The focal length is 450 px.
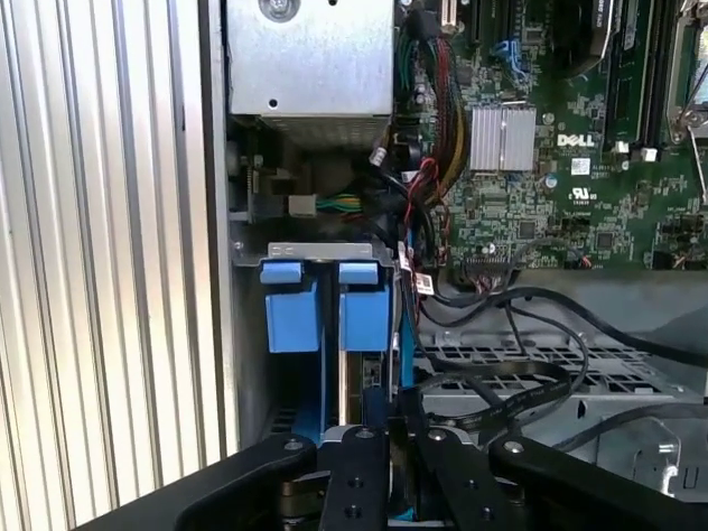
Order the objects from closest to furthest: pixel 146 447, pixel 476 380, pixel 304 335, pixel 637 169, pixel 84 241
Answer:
pixel 304 335, pixel 476 380, pixel 637 169, pixel 84 241, pixel 146 447

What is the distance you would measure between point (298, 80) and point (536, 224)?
0.723 ft

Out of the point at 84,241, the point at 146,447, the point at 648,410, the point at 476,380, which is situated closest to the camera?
the point at 648,410

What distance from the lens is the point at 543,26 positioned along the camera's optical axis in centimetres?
29.9

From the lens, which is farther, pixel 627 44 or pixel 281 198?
pixel 627 44

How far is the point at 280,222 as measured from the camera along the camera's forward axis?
0.226 meters

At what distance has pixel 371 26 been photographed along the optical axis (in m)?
0.165

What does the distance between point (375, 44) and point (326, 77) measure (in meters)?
0.022

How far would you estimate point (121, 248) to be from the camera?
0.342 meters

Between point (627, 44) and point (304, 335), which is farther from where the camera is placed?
point (627, 44)

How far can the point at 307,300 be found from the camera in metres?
0.190

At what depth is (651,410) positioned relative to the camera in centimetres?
22.3

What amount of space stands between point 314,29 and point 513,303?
0.253 metres

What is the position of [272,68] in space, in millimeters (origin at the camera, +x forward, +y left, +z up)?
(167, 30, 74)

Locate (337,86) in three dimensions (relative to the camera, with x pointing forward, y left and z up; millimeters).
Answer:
(168, 6, 68)

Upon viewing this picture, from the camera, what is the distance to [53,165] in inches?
13.01

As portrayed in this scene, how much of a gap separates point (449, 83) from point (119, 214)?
10.18 inches

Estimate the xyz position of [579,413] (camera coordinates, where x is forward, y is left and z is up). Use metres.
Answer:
(0.259, -0.133, -0.088)

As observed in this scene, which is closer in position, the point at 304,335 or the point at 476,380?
the point at 304,335

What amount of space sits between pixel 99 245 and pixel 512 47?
0.330m

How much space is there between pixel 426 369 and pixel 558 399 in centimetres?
8.2

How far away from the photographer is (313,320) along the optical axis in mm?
191

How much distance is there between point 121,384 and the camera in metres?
0.356
